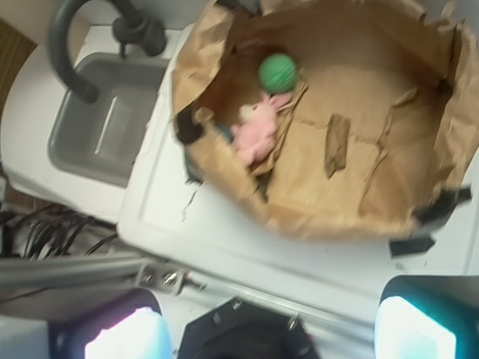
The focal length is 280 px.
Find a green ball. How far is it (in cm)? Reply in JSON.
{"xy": [279, 67], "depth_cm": 27.8}
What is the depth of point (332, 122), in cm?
29.6
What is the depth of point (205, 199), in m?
0.318
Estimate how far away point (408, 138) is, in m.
0.283
